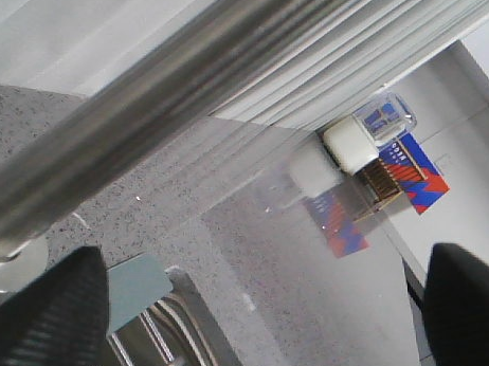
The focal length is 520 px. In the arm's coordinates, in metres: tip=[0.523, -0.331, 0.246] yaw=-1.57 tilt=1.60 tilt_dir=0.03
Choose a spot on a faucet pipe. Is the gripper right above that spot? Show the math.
Faucet pipe: at (207, 65)
Spot straight below the gripper: below the picture
Offset right in the picture: about -0.045 m
Offset up in the picture: about 0.025 m
Picture right, in the arm's axes = (cos(yaw), sin(yaw)) = (cos(-1.57), sin(-1.57)) = (0.001, -1.000)
Picture up, in the arm's axes = (-sin(yaw), cos(yaw)) = (1.000, 0.001)
Move = offset right * picture right + offset up * picture up = -0.045 * (0.001, -1.000) + 0.025 * (1.000, 0.001) = (0.025, 0.045) m
Target = tip + move = (0.523, -0.331) + (0.025, 0.045) = (0.548, -0.286) m
Length of the move = sqrt(0.025^2 + 0.045^2) = 0.051 m
Lined up (within 0.02 m)? 0.051 >= 0.02, so no
